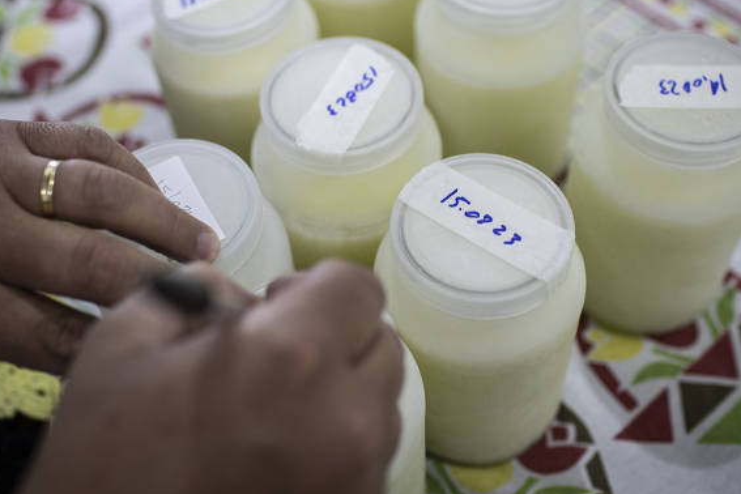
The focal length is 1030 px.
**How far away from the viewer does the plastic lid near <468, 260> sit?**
Estimated at 39.2 centimeters.

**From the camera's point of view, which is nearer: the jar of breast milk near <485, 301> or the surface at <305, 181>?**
The jar of breast milk near <485, 301> is nearer the lens.

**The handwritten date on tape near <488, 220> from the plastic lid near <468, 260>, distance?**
The distance is about 2.0 centimeters.

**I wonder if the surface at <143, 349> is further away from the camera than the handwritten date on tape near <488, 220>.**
No.

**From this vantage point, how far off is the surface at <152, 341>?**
Roughly 29.7 centimeters.

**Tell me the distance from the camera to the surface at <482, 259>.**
Estimated at 39.1 centimeters.

